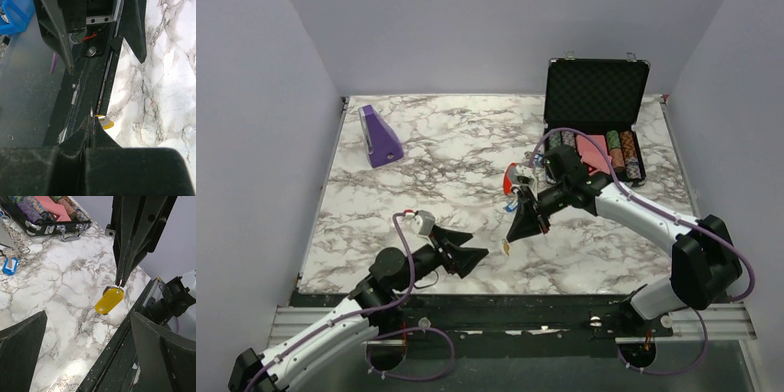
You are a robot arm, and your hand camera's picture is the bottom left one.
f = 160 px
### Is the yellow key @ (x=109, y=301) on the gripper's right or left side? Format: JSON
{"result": "right"}

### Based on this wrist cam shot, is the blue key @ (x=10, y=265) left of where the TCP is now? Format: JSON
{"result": true}

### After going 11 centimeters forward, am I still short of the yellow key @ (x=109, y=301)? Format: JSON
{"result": false}

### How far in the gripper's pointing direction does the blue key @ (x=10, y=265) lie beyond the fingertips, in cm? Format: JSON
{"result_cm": 17.1}

